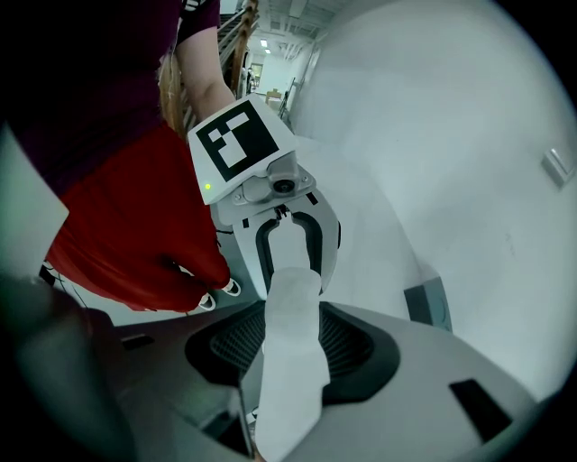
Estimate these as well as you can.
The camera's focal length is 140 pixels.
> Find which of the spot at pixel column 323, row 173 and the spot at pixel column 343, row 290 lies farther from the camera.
Probably the spot at pixel column 323, row 173.
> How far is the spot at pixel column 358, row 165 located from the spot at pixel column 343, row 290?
Approximately 72 cm.
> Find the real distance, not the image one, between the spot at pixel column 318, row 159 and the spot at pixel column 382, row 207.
33 cm or so.
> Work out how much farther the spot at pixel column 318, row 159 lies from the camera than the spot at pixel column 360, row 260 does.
20 cm.
